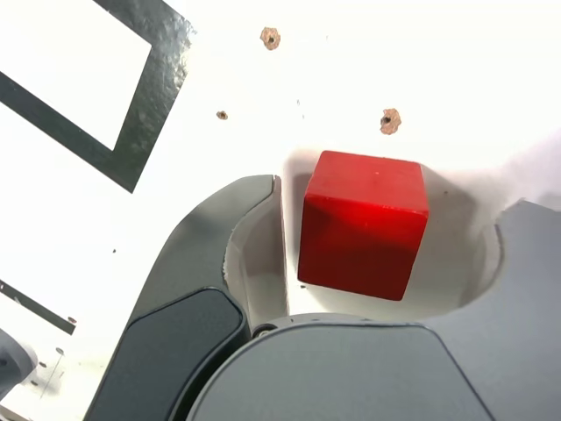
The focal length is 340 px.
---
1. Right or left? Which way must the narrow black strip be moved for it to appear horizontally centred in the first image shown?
right
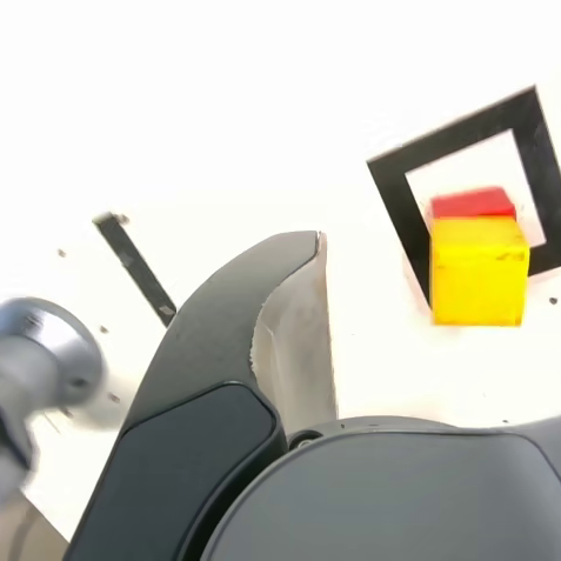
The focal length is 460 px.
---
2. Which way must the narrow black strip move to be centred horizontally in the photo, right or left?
right
